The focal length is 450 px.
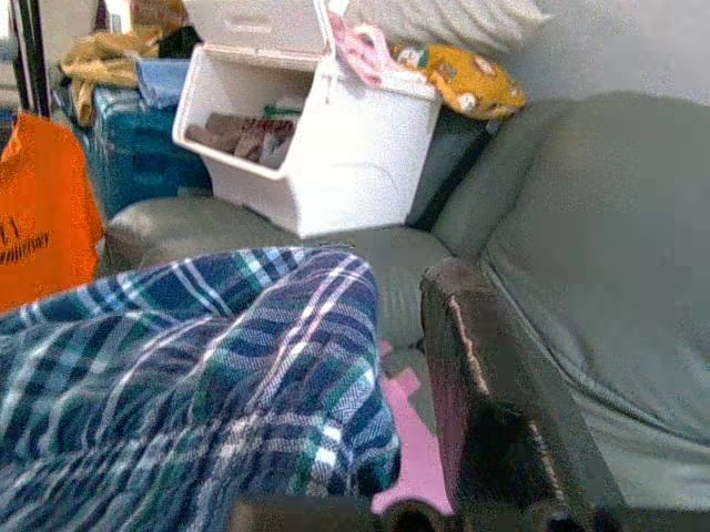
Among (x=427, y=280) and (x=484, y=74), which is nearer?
(x=427, y=280)

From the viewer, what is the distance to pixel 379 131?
31.98 inches

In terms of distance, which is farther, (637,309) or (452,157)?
(452,157)

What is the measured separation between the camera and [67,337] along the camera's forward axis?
143 mm

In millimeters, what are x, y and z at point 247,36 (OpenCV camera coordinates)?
(-182, -383, 778)

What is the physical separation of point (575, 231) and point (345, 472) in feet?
2.335

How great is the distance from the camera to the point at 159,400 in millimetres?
109

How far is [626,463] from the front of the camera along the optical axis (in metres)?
0.608

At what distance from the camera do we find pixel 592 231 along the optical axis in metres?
0.682

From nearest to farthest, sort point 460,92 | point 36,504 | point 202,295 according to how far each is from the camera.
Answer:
point 36,504 < point 202,295 < point 460,92

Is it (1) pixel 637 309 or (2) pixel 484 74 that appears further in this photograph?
(2) pixel 484 74

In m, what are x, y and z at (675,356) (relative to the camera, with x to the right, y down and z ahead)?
(0.421, 0.127, 0.595)

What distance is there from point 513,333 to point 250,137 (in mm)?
818

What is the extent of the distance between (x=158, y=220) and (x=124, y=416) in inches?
29.50

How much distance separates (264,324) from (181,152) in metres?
0.907

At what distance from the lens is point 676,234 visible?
606mm

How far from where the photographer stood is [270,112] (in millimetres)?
972

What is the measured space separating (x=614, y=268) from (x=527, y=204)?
0.627 ft

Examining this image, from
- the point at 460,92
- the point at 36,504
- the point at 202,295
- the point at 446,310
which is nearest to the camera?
the point at 446,310

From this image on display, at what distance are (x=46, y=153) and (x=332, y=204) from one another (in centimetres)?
43.3

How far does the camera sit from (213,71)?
0.895 metres

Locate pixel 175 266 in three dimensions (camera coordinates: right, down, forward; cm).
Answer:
(-7.2, 0.3, 18.3)

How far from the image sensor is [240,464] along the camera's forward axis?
0.281ft
